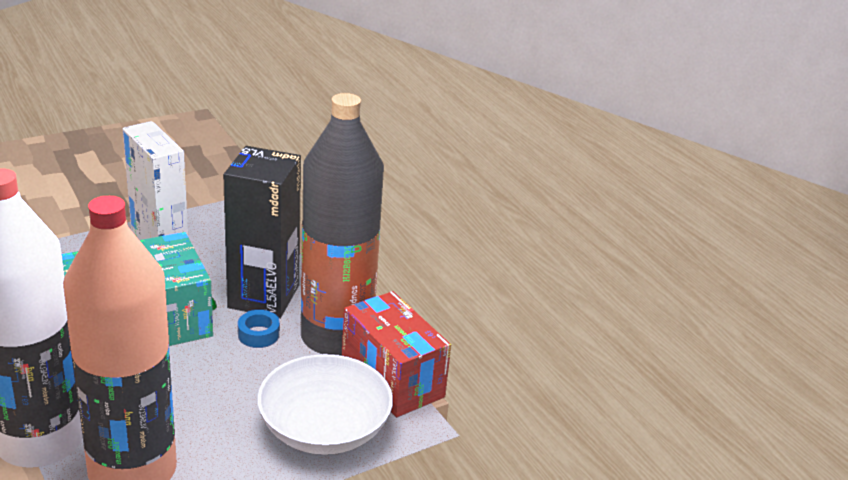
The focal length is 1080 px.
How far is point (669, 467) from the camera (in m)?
2.482
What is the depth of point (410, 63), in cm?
427.2
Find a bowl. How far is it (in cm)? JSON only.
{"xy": [324, 403], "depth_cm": 119.3}
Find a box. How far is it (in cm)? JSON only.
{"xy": [262, 229], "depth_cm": 125.6}
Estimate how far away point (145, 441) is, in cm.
103.2
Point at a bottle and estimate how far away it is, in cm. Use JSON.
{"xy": [339, 225], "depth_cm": 117.0}
